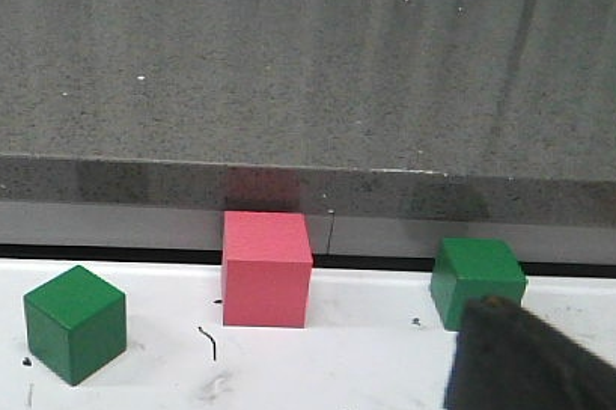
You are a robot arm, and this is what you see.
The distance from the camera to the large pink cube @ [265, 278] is 51.0 cm.
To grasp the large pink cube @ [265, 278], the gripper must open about 6.1 cm.
